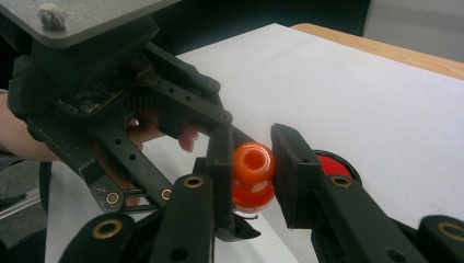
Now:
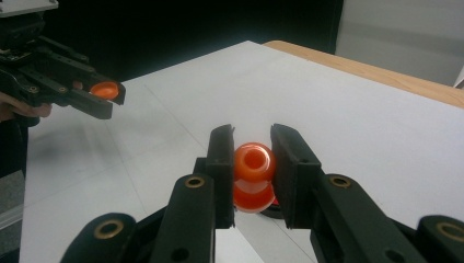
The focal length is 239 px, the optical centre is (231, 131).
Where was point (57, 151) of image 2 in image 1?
hidden
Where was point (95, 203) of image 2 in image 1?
hidden
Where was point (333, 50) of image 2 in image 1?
[362, 33]
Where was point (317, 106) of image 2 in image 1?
[354, 95]
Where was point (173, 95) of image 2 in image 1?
hidden
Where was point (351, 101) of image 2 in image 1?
[393, 90]
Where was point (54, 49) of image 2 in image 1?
moved
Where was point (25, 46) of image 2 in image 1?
moved
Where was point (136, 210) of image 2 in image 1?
hidden
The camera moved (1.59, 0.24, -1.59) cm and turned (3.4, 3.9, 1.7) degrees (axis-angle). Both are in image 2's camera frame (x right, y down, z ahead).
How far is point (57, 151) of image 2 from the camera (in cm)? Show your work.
In image 1: hidden, so can't triangulate
Depth: about 32.5 cm
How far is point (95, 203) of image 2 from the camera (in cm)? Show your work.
In image 1: hidden, so can't triangulate
Depth: about 24.9 cm
